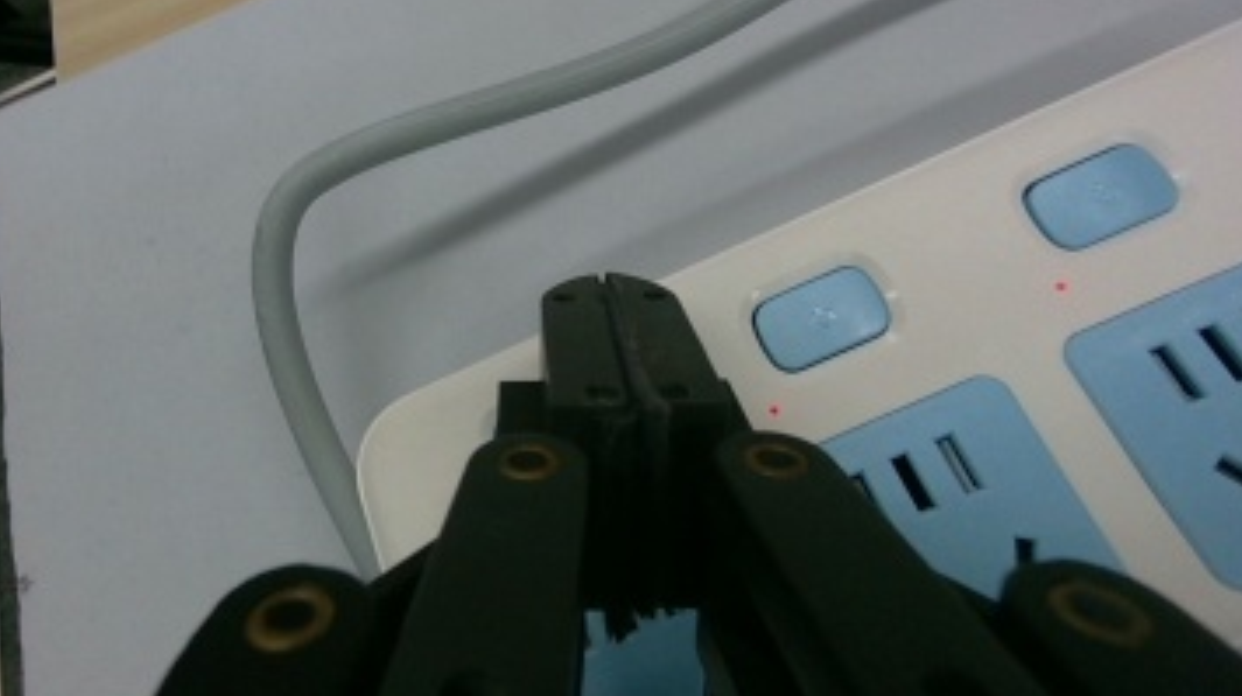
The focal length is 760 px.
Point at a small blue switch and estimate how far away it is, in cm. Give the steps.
Position in the image: (1110, 190)
Opposite edges: (1038, 224), (1162, 169)
Size in pixels = sqrt((1162 - 1038)**2 + (224 - 169)**2) = 136 px
True size ~ 1.8 cm
Depth = focal length * true size / size in pixels = 760 * 1.8 / 136 = 10.1 cm
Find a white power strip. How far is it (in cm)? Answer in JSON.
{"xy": [953, 260], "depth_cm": 10.7}
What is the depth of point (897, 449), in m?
0.101
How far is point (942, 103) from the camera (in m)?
0.145
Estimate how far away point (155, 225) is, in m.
0.178
